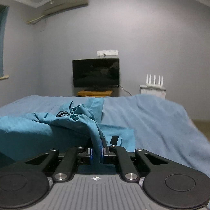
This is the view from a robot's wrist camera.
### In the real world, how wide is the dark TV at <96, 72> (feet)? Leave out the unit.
1.5

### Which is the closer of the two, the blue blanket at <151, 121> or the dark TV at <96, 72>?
blue blanket

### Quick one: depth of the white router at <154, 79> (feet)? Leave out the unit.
6.2

